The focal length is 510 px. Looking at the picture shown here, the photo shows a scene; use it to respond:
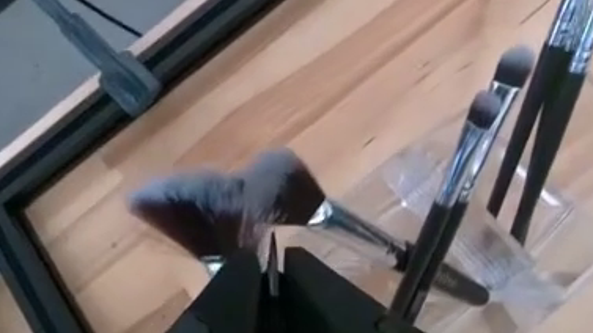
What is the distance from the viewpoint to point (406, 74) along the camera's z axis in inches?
10.83

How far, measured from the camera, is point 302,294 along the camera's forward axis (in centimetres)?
8.3

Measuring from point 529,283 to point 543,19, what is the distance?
13.2 cm

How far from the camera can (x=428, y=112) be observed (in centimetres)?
26.9

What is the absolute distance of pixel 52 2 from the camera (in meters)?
0.27

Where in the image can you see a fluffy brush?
(239, 203)

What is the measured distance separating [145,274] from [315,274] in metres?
0.20

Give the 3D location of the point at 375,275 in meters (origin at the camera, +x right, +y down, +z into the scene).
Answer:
(0.036, 0.052, 0.247)

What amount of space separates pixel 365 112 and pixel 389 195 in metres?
0.04

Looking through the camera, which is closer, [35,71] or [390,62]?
[390,62]

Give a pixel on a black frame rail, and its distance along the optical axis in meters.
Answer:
[36,261], 0.253 meters

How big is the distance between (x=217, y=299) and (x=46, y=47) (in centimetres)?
143.7

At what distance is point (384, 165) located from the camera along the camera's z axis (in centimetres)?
26.4

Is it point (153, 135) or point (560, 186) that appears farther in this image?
point (153, 135)

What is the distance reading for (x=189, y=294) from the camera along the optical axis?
0.845 ft

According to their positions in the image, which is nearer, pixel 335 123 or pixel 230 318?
pixel 230 318

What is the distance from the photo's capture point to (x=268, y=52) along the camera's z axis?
28.6 centimetres

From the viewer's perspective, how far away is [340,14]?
28.7 centimetres

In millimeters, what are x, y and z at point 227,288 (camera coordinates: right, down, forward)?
(-12, 20, 83)
